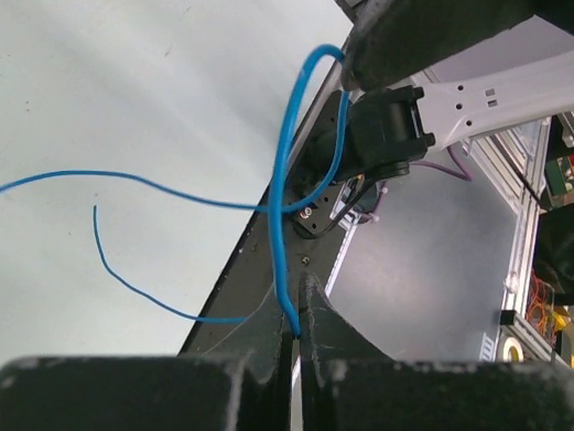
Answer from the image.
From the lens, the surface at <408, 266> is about 0.613 metres away.
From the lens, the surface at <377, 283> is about 0.567 metres away.
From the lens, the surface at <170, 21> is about 0.448 metres away.
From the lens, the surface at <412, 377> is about 0.033 metres away.
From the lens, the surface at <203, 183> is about 0.437 metres away.
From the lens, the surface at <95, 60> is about 0.393 metres away.
